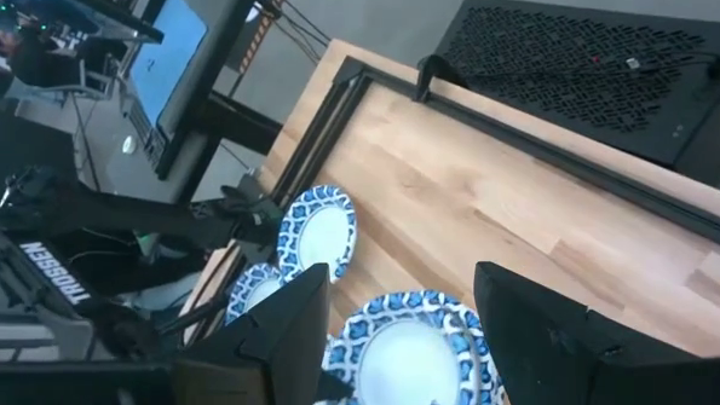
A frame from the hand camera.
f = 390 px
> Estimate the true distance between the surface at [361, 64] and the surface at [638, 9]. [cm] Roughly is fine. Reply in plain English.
The distance from the surface at [361, 64] to the surface at [638, 9] is 110 cm.
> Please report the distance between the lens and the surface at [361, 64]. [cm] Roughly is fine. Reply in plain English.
Relative to the camera, the surface at [361, 64] sits at a depth of 73 cm.
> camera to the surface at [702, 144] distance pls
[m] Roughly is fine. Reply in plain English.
Seen from the camera, the surface at [702, 144] lies at a depth of 0.66 m.
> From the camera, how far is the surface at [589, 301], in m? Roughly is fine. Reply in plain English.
The surface at [589, 301] is at a depth of 0.42 m.
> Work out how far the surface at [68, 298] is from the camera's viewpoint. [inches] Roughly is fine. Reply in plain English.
From the lens, the surface at [68, 298] is about 15 in away.
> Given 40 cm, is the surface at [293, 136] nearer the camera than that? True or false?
False.
